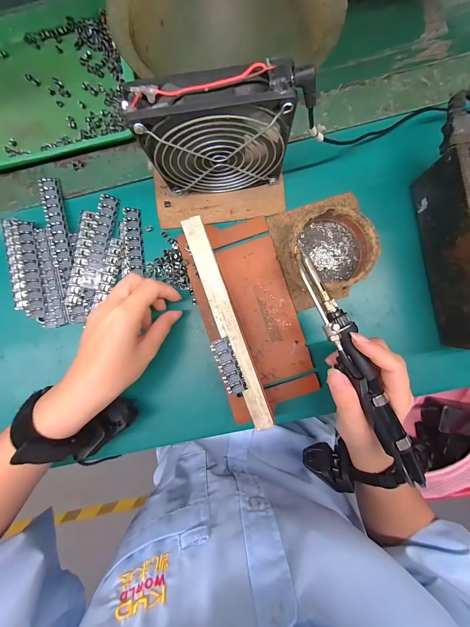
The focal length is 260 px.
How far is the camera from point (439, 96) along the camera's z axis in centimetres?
28.2

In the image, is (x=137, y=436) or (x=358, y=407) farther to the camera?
(x=137, y=436)

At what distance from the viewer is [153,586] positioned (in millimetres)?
191

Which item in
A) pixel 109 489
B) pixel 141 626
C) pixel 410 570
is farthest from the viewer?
pixel 109 489

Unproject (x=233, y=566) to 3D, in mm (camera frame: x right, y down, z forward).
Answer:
(-1, 193, 200)

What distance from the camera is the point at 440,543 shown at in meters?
0.26

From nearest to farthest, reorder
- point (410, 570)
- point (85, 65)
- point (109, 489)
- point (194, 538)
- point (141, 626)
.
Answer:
point (141, 626) < point (194, 538) < point (410, 570) < point (85, 65) < point (109, 489)

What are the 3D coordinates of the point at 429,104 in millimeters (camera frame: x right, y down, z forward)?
(211, -227, 283)

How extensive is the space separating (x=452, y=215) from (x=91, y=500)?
823 millimetres

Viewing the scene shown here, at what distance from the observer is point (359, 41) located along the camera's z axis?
11.60 inches

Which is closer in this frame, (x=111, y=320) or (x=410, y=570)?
(x=111, y=320)

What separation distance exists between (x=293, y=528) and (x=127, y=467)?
0.57m

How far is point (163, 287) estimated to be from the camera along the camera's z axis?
24.8 centimetres

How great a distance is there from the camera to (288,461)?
35.7cm

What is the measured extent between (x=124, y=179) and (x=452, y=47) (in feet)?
1.30

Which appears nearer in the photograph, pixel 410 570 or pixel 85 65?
pixel 410 570

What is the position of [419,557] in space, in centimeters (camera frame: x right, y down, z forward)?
(18.5, 24.4, 26.1)

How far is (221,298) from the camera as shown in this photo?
0.26 meters

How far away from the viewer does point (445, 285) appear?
25.7 centimetres

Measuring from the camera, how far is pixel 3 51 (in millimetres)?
311

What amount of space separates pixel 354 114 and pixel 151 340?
1.069 feet

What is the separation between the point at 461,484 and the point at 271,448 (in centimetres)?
39.7

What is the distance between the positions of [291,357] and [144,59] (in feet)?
1.03
